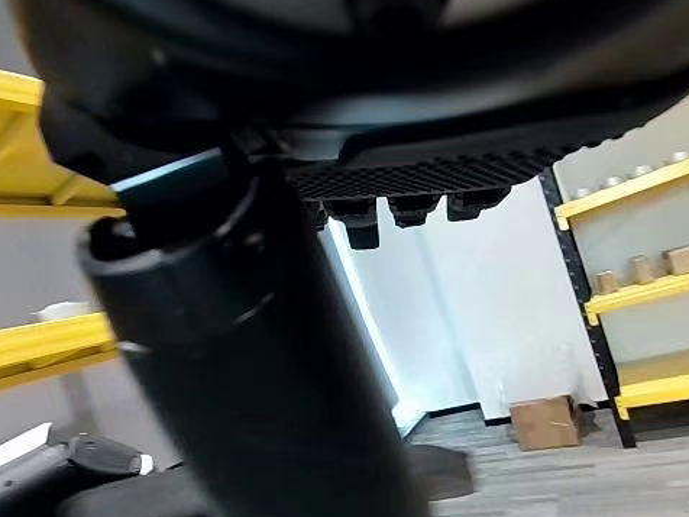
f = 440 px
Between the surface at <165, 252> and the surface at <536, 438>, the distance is two hundred eighteen centimetres.
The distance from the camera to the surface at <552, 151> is seven centimetres.
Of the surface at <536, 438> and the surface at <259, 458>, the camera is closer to the surface at <259, 458>.
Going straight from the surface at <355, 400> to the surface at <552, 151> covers five centimetres.
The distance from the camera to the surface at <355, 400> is seven centimetres.
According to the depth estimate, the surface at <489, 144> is six centimetres from the camera.
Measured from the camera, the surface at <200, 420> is seven centimetres away.
